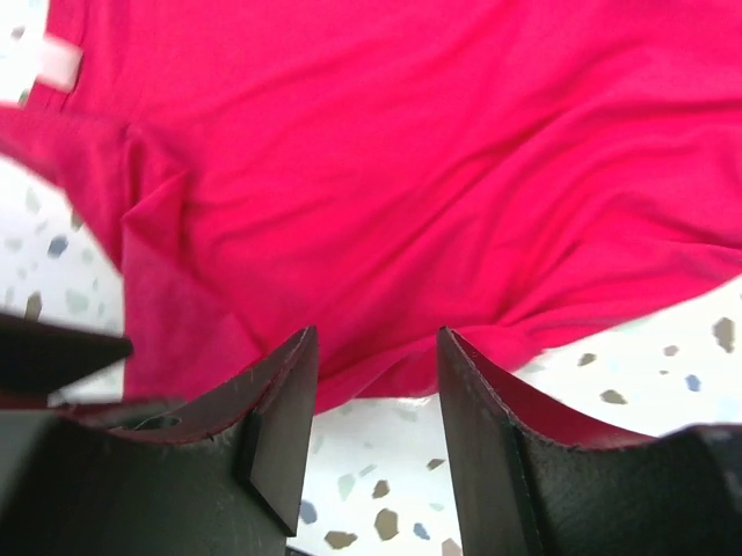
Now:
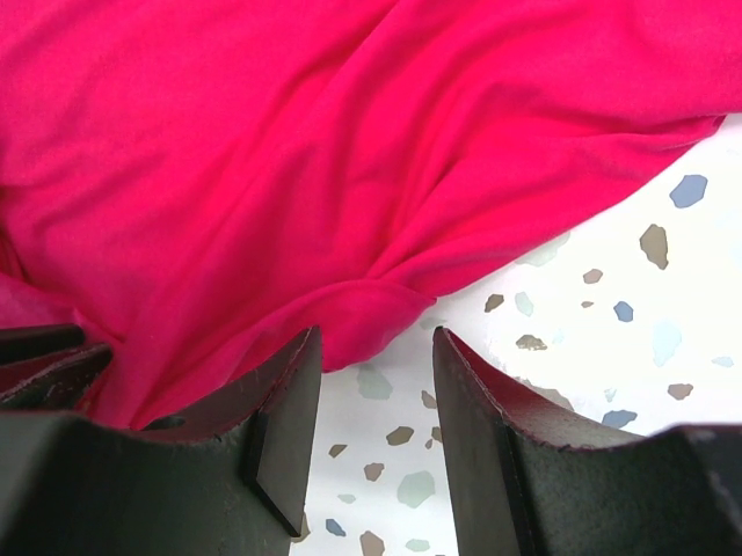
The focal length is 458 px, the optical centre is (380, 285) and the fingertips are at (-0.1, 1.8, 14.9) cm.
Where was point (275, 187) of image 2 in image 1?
[438, 243]
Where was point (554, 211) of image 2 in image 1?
[651, 295]
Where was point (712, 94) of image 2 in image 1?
out of view
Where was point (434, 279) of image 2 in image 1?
[549, 334]
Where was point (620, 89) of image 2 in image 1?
[716, 212]
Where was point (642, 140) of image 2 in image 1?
[727, 252]
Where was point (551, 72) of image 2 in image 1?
[664, 190]
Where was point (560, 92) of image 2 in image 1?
[670, 206]
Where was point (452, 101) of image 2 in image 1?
[582, 198]
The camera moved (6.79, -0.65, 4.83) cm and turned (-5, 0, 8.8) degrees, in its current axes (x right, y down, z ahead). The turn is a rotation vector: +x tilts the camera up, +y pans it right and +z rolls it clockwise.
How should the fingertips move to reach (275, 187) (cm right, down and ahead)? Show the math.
In image 1: (438, 243)
Lens distortion: small
Without the rotation = (438, 243) rotated by (5, 0, -8.8) degrees = (428, 194)
Parallax in x = 428 - 275 = 153 px
Pixels from centre = 428 - 380 = 48 px
Depth = (focal length · move right - pixels from centre · move ahead) / parallax = (458 · 6.79 - 48 · 4.83) / 153 = (3109.82 - 231.84) / 153 = 2877.98 / 153 = 18.8 cm
Right of the camera = (x - centre x) · depth / focal length = (275 - 380) · 18.8 / 458 = -4.3 cm
Down from the camera = (y - centre y) · depth / focal length = (187 - 285) · 18.8 / 458 = -4.0 cm
Offset = (right, down, depth) - fingertips = (-4.3, -4.0, 18.8) - (-0.1, 1.8, 14.9) = (-4.2, -5.8, 3.9) cm
Would the fingertips close on that exact spot? no
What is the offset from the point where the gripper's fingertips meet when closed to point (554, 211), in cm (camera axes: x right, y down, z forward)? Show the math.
In image 1: (651, 295)
Lens distortion: small
Without the rotation = (651, 295) rotated by (5, 0, -8.8) degrees = (648, 213)
Parallax in x = 648 - 554 = 94 px
Pixels from centre = 648 - 380 = 268 px
Depth = (focal length · move right - pixels from centre · move ahead) / parallax = (458 · 6.79 - 268 · 4.83) / 94 = (3109.82 - 1294.44) / 94 = 1815.38 / 94 = 19.3 cm
Right of the camera = (x - centre x) · depth / focal length = (554 - 380) · 19.3 / 458 = 7.3 cm
Down from the camera = (y - centre y) · depth / focal length = (211 - 285) · 19.3 / 458 = -3.1 cm
Offset = (right, down, depth) - fingertips = (7.3, -3.1, 19.3) - (-0.1, 1.8, 14.9) = (7.4, -4.9, 4.4) cm
Would the fingertips close on that exact spot? no
